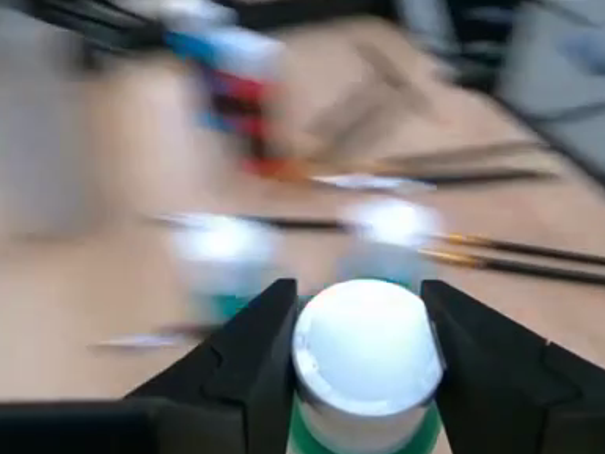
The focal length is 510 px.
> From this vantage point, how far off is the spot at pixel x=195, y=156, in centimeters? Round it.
The camera is 40 cm from the spot at pixel x=195, y=156.
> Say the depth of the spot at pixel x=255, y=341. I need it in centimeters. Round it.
8 cm from the camera.
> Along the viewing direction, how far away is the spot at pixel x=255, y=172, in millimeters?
That's 381 mm.
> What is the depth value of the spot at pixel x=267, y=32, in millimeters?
About 566 mm from the camera.
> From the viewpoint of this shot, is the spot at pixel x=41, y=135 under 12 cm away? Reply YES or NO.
NO.
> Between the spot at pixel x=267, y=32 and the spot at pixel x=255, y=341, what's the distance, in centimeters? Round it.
They're about 54 cm apart.
